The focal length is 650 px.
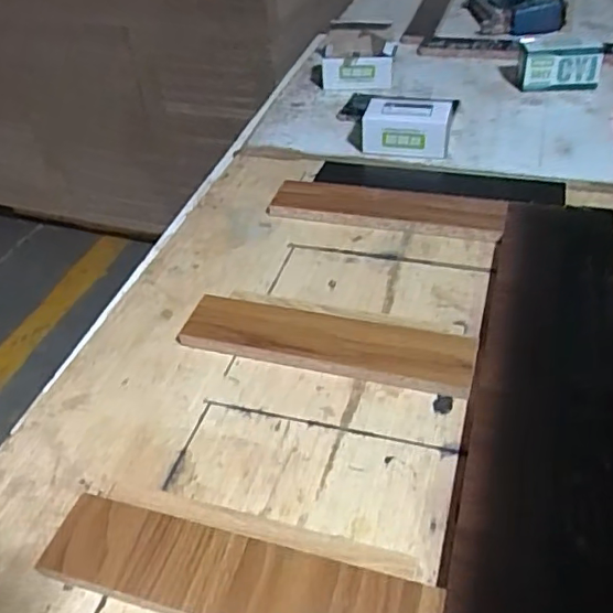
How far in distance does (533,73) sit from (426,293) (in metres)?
0.53

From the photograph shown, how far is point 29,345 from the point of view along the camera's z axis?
1.99m

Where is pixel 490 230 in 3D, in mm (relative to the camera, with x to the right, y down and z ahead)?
(203, -83, 714)

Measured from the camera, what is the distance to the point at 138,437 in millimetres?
543

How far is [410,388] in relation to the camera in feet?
1.83

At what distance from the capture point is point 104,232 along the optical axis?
2.26 m

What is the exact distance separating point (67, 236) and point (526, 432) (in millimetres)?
2137

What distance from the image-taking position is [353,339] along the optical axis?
0.59 metres

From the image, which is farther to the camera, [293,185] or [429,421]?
[293,185]

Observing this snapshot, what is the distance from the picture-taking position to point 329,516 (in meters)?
0.47

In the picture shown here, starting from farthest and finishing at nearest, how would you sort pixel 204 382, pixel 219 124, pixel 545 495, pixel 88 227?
pixel 88 227
pixel 219 124
pixel 204 382
pixel 545 495

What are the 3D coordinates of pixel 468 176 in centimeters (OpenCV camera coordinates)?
(20.4, -16.4, 81.6)

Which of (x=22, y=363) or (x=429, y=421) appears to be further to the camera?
(x=22, y=363)

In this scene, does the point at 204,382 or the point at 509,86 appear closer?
the point at 204,382

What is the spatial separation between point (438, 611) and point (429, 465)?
0.392ft

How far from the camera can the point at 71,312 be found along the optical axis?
2.04 meters

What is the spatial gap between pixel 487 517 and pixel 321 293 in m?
0.30

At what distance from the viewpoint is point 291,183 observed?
815mm

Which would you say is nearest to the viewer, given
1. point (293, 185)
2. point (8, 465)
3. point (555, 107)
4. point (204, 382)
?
point (8, 465)

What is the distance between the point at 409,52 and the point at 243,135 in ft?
1.30

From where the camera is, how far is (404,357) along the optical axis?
0.57 meters

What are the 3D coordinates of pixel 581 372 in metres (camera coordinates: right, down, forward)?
(0.230, 0.055, 0.540)

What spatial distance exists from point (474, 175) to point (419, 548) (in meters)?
0.51
